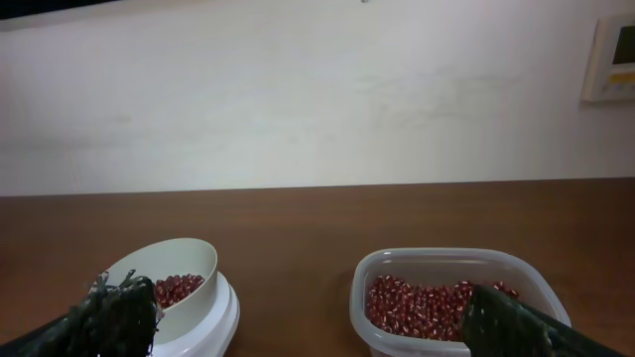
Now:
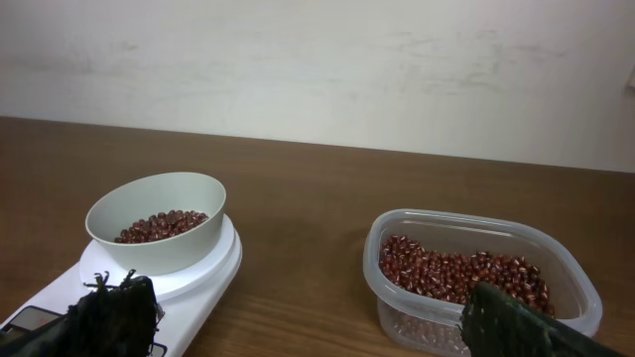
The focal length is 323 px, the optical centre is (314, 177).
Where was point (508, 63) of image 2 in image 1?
[469, 93]
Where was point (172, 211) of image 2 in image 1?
[169, 277]
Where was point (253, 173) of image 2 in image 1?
[247, 224]
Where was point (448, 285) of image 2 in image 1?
[435, 318]
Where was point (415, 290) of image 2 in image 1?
[401, 329]
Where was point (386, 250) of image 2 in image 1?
[372, 291]
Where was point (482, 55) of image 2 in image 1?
[444, 88]
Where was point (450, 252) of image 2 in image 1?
[435, 284]
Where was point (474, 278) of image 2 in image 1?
[459, 308]
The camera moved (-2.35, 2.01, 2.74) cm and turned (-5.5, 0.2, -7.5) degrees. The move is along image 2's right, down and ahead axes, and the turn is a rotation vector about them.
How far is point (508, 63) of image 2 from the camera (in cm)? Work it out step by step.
Match in image 1: (469, 93)
Lens distortion: small
Corrected for the turn = (469, 93) rotated by (5.5, -0.2, 7.5) degrees = (484, 81)
Disparity in x = 484 - 508 = -24 px
Pixels from centre = 484 - 314 = 170 px
Depth = (focal length · move right - pixels from centre · move ahead) / disparity = (323 · (-2.35) - 170 · 2.74) / (-24) = (-759.05 - 465.8) / (-24) = -1224.85 / (-24) = 51.0 cm
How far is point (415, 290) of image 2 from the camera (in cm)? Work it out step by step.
Match in image 1: (401, 329)
Lens distortion: small
Corrected for the turn = (401, 329) rotated by (5.5, -0.2, 7.5) degrees = (379, 302)
Disparity in x = 379 - 415 = -36 px
Pixels from centre = 379 - 314 = 65 px
Depth = (focal length · move right - pixels from centre · move ahead) / disparity = (323 · (-2.35) - 65 · 2.74) / (-36) = (-759.05 - 178.1) / (-36) = -937.15 / (-36) = 26.0 cm
